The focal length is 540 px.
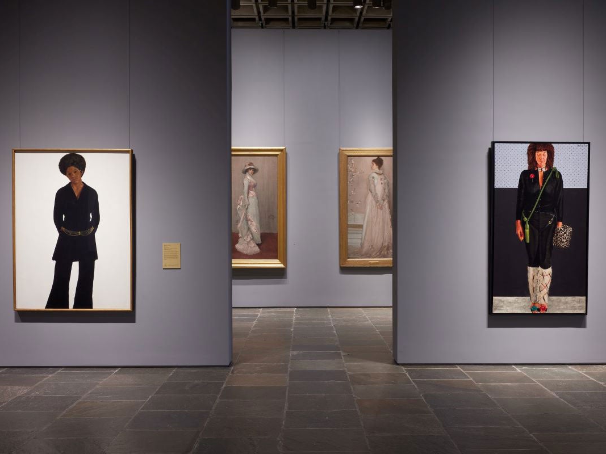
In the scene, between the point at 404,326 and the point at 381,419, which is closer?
the point at 381,419

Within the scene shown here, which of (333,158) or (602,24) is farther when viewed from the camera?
(333,158)

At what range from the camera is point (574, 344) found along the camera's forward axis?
601cm

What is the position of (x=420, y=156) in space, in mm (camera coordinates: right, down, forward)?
(1320, -794, 6017)

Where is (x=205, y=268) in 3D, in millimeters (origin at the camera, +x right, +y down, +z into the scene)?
(-1085, 458, 6004)

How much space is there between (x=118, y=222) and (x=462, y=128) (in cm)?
396

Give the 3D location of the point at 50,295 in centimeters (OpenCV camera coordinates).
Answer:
(-276, 76, 594)

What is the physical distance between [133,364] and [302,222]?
5.04m

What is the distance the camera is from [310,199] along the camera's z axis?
10.4m

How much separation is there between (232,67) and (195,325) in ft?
20.1

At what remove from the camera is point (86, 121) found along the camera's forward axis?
236 inches

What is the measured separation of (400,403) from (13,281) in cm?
434

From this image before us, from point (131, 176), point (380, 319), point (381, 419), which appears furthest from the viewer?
point (380, 319)

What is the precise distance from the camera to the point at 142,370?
5867mm

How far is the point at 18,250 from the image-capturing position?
5.92 m

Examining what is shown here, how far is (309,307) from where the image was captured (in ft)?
34.0

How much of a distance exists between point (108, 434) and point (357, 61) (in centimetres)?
837

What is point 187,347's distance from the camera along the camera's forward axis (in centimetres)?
602

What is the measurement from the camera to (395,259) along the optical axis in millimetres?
6127

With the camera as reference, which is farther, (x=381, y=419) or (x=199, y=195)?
(x=199, y=195)

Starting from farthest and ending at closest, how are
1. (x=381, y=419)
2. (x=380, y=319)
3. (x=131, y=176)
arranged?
(x=380, y=319) → (x=131, y=176) → (x=381, y=419)

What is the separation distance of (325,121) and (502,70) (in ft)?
15.5

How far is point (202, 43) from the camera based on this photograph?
19.6ft
